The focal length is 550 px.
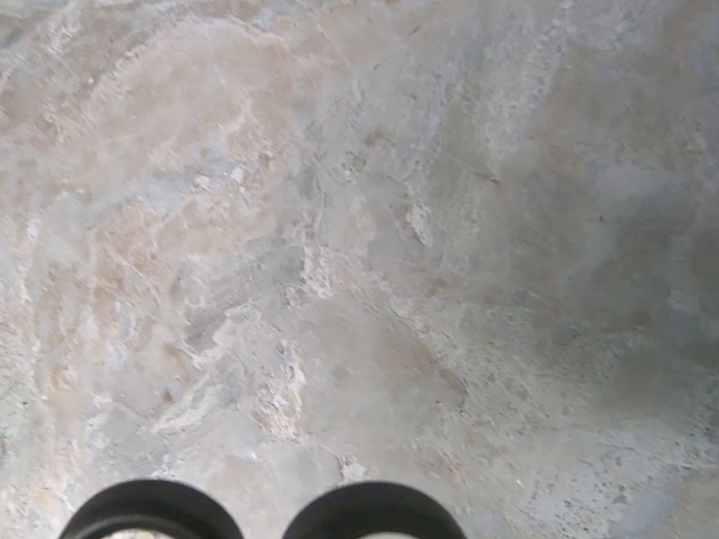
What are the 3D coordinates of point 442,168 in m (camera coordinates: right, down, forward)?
(0.027, -0.032, 0.207)

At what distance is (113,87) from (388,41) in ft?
0.385

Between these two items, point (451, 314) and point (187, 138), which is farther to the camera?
point (187, 138)

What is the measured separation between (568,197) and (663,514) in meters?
0.096

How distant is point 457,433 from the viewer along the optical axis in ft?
0.636

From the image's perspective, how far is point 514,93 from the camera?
0.207 metres

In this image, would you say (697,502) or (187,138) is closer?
(697,502)

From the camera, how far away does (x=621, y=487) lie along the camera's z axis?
18.6 cm

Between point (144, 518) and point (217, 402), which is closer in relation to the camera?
point (144, 518)

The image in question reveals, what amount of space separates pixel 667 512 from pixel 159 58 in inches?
9.39

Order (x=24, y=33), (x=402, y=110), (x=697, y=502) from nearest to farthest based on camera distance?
(x=697, y=502)
(x=402, y=110)
(x=24, y=33)

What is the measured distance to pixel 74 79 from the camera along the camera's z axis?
9.28 inches

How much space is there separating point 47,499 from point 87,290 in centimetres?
8.6

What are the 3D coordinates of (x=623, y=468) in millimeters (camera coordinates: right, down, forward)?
(79, 58, 187)

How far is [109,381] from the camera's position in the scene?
0.212 meters

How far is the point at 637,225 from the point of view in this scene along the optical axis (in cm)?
19.7

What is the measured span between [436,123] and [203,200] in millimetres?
91

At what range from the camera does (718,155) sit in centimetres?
19.7

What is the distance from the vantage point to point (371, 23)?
0.710ft

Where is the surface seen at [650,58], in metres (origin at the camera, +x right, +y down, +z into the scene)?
(0.089, -0.061, 0.203)

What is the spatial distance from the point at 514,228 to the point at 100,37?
189 mm

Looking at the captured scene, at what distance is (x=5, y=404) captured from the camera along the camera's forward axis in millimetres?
217

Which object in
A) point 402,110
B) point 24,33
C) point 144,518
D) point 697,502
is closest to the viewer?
point 144,518
